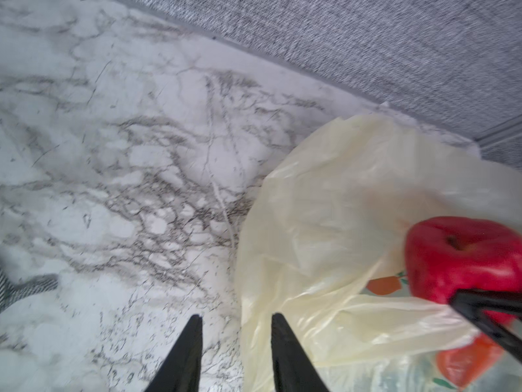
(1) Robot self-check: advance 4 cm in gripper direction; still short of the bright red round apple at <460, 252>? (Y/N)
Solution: Y.
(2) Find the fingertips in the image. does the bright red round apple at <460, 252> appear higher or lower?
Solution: Higher.
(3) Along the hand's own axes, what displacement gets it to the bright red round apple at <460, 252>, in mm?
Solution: 177 mm to the right, 23 mm down, 72 mm forward.
